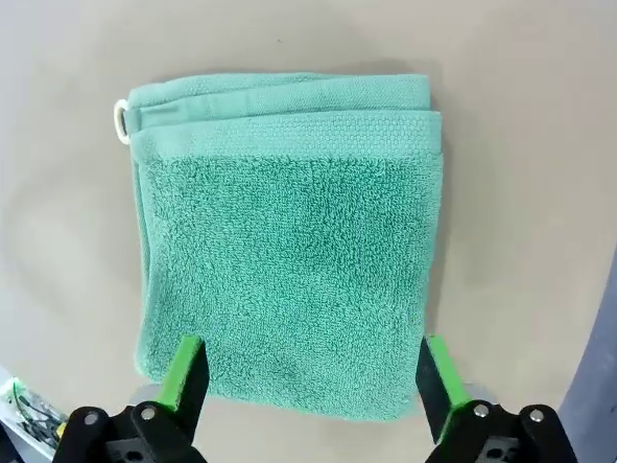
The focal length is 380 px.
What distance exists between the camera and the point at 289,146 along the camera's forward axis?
0.171 metres

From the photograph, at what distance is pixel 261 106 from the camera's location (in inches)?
7.05

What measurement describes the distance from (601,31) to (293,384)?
0.246 m

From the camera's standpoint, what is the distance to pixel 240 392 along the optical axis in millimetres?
200

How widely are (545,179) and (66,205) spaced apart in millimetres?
331

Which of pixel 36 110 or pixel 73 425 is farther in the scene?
pixel 36 110

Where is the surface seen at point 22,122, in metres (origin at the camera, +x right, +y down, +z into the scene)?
(-0.263, -0.100, 0.266)

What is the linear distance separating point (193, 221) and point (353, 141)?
9.7cm

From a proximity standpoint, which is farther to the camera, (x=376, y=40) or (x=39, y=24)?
(x=39, y=24)

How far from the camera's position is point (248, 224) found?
188 millimetres

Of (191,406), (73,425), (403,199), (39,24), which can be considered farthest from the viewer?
(39,24)

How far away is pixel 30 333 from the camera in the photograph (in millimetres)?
353

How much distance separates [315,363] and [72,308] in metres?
0.250

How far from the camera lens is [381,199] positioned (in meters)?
0.160

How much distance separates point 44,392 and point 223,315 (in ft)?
1.328

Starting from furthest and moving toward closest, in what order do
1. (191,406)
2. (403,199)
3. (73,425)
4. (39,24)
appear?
1. (39,24)
2. (403,199)
3. (191,406)
4. (73,425)

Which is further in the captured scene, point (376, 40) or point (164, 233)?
point (164, 233)

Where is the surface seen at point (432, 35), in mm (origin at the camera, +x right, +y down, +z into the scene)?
(58, -93, 156)

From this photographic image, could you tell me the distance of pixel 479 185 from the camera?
0.168 meters

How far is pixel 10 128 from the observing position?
0.899 ft

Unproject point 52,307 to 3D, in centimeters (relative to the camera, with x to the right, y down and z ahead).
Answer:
(-25.8, 7.6, 31.4)

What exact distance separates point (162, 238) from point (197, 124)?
0.233ft

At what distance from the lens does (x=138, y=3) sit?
200mm
